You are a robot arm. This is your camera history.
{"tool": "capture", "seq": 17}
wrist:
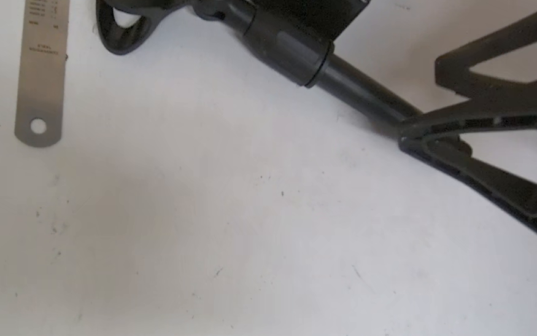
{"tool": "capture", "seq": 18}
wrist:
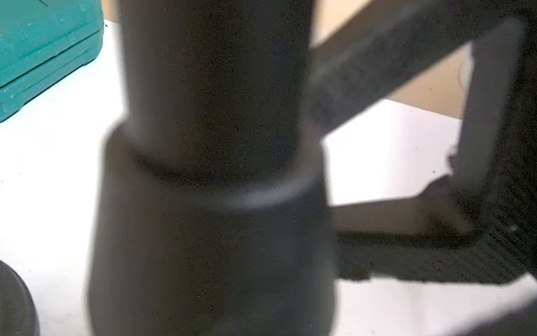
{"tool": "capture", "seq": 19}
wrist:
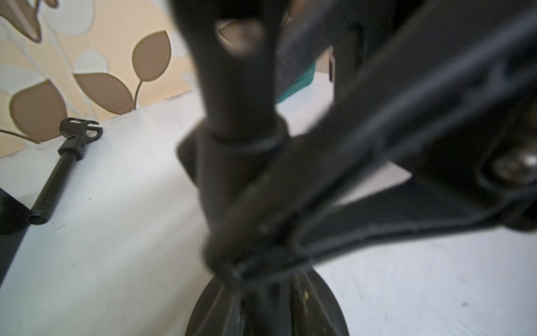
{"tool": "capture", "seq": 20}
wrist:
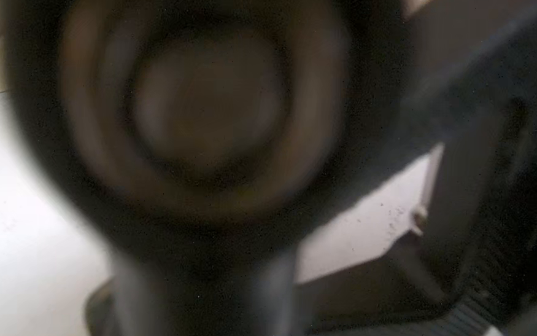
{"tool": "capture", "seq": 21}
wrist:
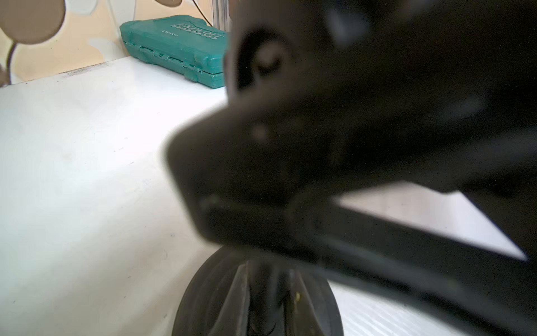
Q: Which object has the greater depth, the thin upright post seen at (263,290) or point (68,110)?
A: point (68,110)
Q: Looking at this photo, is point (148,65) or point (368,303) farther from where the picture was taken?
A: point (148,65)
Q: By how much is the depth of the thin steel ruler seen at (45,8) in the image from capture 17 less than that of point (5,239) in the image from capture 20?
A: 6.0 cm
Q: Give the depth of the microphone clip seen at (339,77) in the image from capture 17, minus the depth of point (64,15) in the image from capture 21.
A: -9.9 cm
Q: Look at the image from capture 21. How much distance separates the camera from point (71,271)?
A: 13.9 cm
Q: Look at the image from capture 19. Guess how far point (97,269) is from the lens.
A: 17.2 cm
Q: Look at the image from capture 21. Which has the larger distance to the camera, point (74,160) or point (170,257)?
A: point (74,160)
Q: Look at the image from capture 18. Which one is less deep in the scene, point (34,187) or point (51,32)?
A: point (34,187)
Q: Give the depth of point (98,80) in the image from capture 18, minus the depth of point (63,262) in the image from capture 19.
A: 19.7 cm
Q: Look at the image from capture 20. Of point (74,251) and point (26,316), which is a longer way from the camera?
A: point (74,251)
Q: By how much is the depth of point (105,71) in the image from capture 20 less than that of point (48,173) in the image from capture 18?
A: 22.7 cm
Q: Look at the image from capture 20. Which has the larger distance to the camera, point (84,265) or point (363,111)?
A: point (84,265)
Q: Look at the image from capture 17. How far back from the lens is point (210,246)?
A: 19.2 cm
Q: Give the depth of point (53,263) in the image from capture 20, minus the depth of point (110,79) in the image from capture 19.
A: -14.7 cm
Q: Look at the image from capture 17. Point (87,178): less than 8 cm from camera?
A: no
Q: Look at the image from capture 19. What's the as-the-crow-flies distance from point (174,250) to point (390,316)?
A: 19.1 cm
